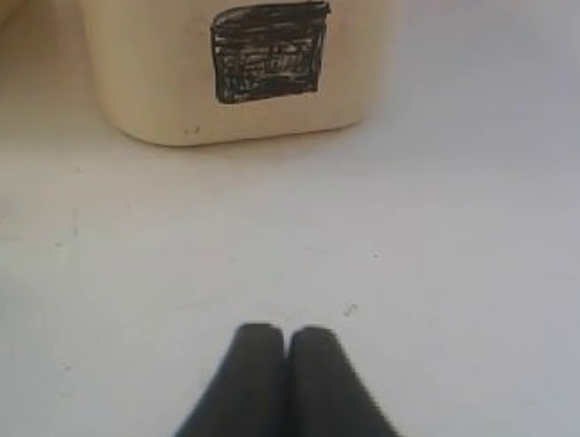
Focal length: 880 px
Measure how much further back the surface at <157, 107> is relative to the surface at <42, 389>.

0.092 m

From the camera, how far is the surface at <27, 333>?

0.331 m

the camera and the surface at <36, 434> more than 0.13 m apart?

yes

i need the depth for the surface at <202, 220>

0.380 m

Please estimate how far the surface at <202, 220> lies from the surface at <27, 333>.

0.087 m

